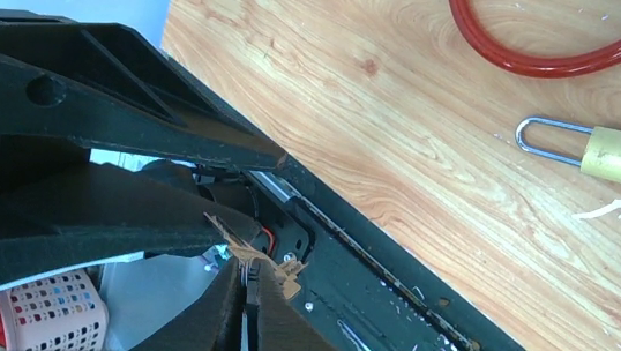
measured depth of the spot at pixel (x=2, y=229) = 5.4 inches
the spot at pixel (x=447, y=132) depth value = 15.5 inches
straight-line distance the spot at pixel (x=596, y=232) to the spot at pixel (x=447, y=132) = 4.8 inches
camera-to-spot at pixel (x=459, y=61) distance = 15.1 inches
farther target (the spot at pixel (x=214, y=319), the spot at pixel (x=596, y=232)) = the spot at pixel (x=596, y=232)
